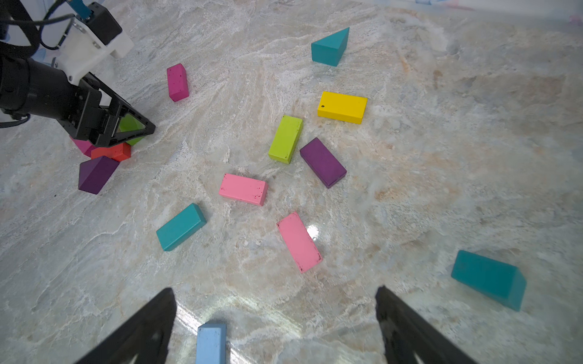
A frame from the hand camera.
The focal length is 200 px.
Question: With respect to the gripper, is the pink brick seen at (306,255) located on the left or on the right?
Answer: right

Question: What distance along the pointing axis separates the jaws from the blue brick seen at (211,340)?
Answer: 63 mm

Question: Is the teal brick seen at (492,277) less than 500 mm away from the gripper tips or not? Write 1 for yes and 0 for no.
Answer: 1

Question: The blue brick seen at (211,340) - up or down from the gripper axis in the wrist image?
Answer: down

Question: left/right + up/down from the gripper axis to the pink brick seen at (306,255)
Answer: right by 30 mm, then down by 84 mm

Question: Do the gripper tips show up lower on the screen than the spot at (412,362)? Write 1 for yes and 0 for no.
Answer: 0

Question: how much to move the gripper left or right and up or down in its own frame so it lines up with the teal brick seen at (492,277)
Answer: right by 199 mm, then down by 71 mm

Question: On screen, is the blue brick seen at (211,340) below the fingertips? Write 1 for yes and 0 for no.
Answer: 1

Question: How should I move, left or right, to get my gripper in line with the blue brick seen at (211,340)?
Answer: left

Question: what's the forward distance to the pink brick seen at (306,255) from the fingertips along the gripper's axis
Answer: 109 mm

